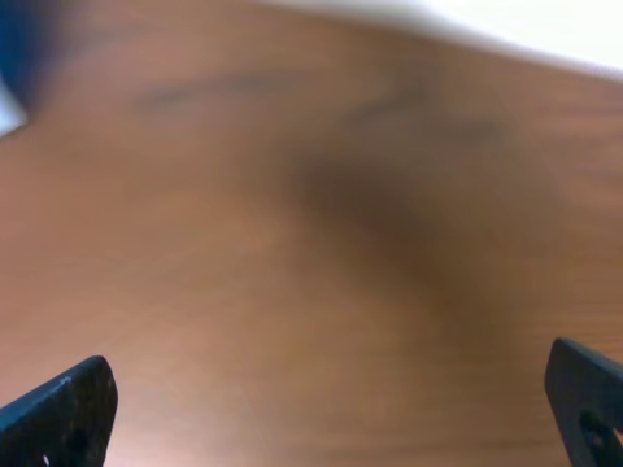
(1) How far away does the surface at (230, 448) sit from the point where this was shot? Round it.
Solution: Looks like 24cm.
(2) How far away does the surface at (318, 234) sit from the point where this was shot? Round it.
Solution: Looks like 27cm.
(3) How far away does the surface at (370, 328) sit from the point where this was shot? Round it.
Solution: Looks like 26cm.
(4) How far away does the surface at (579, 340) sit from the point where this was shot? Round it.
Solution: Looks like 28cm.
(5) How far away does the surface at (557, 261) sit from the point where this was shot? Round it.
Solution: Looks like 29cm.
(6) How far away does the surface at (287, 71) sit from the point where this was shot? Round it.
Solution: Looks like 28cm.
